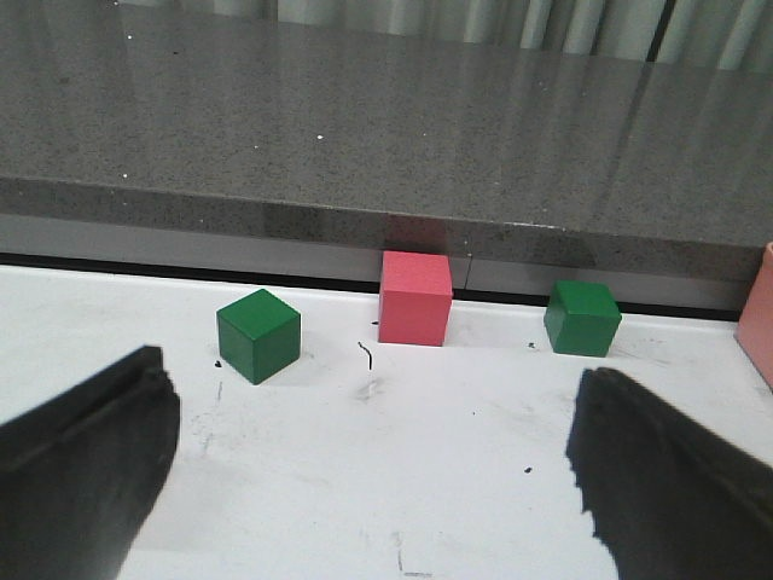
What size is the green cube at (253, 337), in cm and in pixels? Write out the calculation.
Real span ≈ 7.4 cm
Edges: (222, 357), (296, 311)
Span in pixels = √((296 − 222)² + (357 − 311)²) = 87 px
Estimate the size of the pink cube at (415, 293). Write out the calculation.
Real span ≈ 8.2 cm
Edges: (412, 344), (418, 253)
Span in pixels = √((418 − 412)² + (344 − 253)²) = 91 px
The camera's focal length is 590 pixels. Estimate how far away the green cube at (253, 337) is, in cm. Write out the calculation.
Distance = focal length × real span / span in pixels = 590 × 7.4 / 87 = 50.2 cm
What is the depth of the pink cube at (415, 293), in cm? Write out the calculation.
Distance = focal length × real span / span in pixels = 590 × 8.2 / 91 = 53.2 cm
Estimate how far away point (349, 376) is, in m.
0.49
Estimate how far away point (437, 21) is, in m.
1.07
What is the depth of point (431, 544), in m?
0.38
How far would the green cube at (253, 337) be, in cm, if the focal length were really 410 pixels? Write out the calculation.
Distance = focal length × real span / span in pixels = 410 × 7.4 / 87 = 34.9 cm
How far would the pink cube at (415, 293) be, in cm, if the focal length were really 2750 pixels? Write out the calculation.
Distance = focal length × real span / span in pixels = 2750 × 8.2 / 91 = 247.8 cm
